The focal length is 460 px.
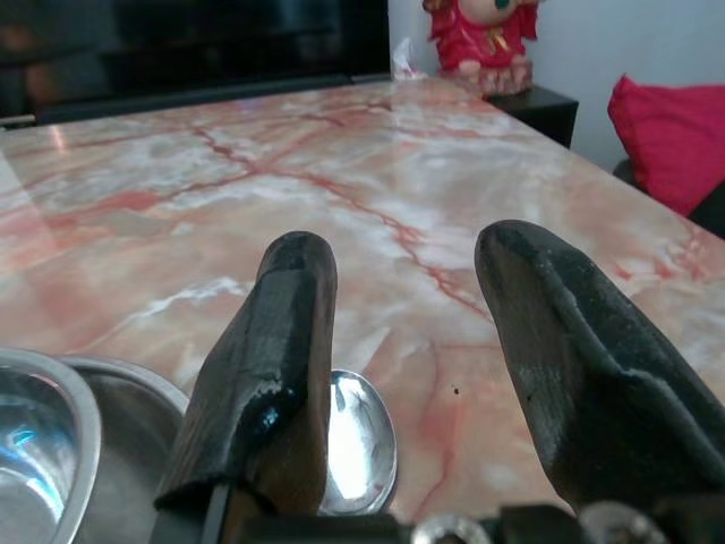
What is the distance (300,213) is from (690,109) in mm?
778

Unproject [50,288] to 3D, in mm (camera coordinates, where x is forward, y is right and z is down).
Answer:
(304, -207, 15)

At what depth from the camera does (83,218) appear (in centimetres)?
39.6

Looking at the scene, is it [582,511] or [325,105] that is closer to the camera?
[582,511]

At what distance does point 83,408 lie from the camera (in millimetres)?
144

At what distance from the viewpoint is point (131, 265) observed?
0.32 m

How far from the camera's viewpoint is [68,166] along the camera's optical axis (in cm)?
52.5

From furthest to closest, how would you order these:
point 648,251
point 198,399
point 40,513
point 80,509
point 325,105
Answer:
point 325,105
point 648,251
point 40,513
point 80,509
point 198,399

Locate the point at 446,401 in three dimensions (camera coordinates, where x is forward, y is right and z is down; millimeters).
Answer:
(198, 39, 59)

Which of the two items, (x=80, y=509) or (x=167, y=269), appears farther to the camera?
(x=167, y=269)

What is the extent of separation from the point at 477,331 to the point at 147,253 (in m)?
0.24

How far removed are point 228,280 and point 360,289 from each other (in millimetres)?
87

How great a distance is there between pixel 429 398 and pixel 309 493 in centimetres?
13.6

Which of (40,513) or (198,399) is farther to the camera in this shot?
(40,513)

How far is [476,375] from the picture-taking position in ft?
0.69

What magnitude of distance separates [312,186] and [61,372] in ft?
0.91

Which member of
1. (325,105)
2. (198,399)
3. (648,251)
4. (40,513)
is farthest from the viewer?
(325,105)

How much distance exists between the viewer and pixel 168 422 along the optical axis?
0.17 metres

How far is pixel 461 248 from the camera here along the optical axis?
0.983ft

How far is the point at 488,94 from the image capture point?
119.1cm

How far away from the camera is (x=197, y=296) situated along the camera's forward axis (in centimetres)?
27.9

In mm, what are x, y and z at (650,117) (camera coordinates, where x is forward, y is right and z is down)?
(791, 520, -265)

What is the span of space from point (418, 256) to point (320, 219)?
0.10m
